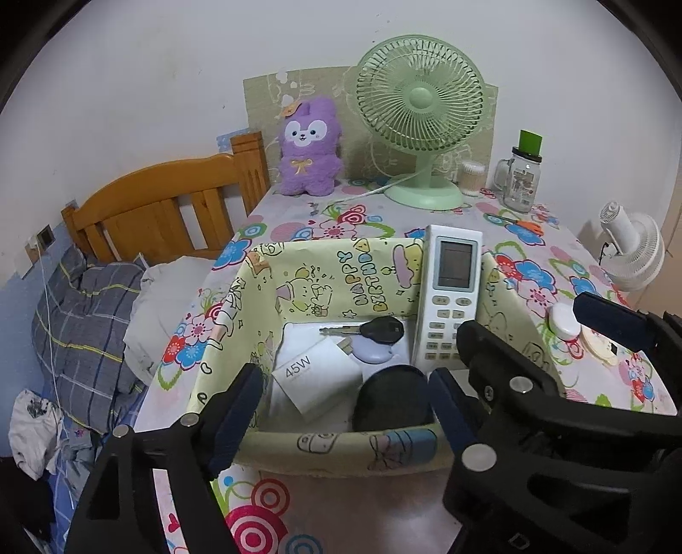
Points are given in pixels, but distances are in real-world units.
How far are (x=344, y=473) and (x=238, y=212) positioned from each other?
70.6 centimetres

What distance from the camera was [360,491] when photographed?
152 mm

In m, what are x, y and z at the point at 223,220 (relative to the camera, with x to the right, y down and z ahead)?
(-0.333, -0.214, 0.652)

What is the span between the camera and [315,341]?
244mm

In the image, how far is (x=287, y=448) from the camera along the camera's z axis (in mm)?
92

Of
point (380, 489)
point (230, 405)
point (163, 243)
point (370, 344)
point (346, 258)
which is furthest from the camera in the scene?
point (163, 243)

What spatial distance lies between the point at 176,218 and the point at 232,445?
2.594 feet

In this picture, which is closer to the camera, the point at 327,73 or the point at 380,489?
the point at 380,489

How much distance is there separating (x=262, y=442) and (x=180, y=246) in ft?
2.670

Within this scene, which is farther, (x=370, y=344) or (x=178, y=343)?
(x=178, y=343)

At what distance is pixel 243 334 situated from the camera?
0.540 feet

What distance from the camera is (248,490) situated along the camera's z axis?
0.150 metres

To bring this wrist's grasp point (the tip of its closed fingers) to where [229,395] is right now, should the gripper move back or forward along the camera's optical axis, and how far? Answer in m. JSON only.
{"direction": "back", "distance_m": 0.050}

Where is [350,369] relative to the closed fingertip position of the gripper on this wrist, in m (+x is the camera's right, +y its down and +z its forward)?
(0.005, 0.019, 0.061)

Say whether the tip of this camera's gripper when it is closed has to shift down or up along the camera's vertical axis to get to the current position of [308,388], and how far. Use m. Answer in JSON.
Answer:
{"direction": "down", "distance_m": 0.031}

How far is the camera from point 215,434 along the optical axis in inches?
2.50

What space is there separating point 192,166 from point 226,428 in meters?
0.687

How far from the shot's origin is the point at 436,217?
0.434 meters

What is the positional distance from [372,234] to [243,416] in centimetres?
35.3

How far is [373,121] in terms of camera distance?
357mm

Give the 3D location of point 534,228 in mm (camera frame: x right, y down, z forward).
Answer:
(393, -143, 420)

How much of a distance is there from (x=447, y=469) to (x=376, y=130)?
0.461 meters

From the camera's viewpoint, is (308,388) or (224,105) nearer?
(308,388)

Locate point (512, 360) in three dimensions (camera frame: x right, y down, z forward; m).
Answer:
(0.051, 0.019, 0.065)

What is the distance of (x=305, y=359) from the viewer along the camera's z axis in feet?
0.653

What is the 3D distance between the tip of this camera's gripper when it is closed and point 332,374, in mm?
64

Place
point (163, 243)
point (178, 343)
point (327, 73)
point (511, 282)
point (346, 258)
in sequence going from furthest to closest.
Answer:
point (163, 243), point (327, 73), point (511, 282), point (178, 343), point (346, 258)
